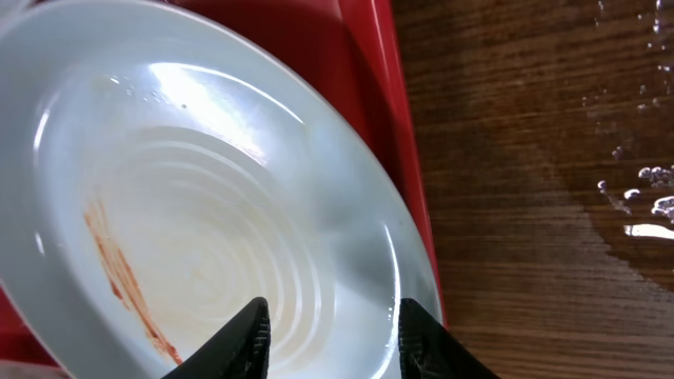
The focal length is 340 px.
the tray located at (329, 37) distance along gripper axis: 1.2 inches.
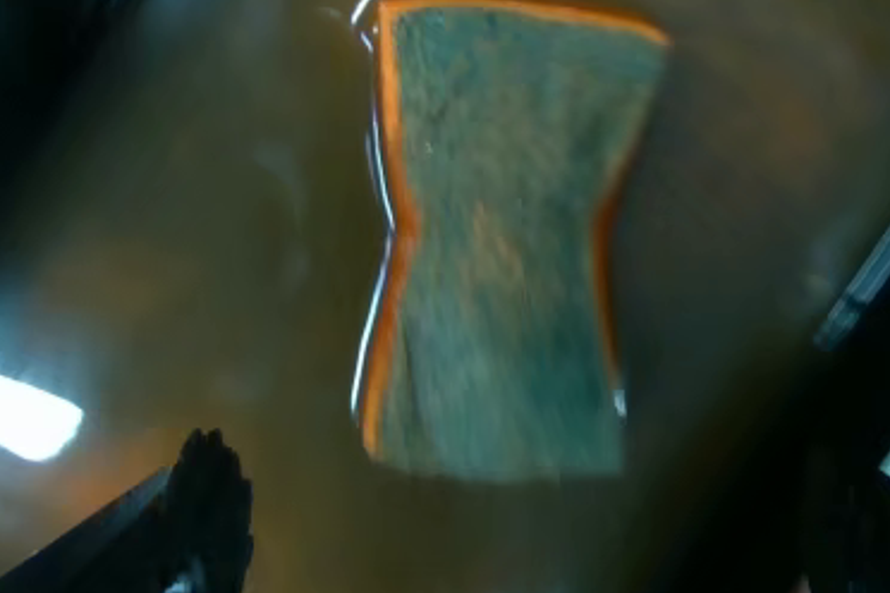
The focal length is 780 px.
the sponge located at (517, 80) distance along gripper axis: 2.6 inches.
